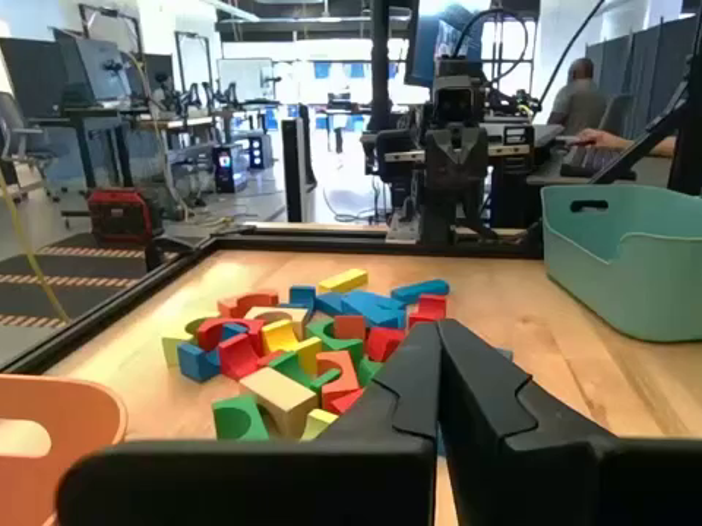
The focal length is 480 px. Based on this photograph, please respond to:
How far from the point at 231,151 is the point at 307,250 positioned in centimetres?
492.6

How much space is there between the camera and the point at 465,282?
0.645m

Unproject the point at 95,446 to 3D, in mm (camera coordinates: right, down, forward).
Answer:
(-111, 80, 215)

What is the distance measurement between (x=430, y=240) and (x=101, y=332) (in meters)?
0.466

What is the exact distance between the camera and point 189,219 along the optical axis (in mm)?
4508

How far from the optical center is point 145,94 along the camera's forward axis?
4.094 m

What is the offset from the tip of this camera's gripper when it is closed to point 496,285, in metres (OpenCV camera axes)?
(0.179, 0.011, 0.522)

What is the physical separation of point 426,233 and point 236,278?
0.297 meters

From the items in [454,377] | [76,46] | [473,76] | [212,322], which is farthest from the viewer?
[76,46]

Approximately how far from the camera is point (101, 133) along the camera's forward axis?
4.726 meters

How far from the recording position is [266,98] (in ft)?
16.557

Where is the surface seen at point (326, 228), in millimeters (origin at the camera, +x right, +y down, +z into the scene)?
(-44, -64, 903)

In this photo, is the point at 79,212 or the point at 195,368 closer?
the point at 195,368

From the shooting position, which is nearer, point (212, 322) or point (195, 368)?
point (195, 368)

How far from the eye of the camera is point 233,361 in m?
0.442

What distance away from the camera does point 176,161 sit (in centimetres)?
509.0

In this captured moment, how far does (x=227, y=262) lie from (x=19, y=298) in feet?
8.964

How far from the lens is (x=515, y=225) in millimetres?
1066

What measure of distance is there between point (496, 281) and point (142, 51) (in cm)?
474.1

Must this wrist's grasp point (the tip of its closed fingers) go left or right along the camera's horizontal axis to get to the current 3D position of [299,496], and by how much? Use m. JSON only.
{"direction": "left", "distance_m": 0.023}

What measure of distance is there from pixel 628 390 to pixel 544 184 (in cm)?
71.7

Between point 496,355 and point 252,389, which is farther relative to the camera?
point 252,389

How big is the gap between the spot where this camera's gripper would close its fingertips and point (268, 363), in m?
0.350

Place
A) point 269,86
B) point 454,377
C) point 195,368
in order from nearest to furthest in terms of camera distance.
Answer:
point 454,377 < point 195,368 < point 269,86

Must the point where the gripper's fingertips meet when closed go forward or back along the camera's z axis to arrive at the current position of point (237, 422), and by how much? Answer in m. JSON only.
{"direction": "forward", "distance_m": 0.241}

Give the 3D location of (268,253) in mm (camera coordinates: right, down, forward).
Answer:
(-133, -15, 789)

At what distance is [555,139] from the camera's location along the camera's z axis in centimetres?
121.4
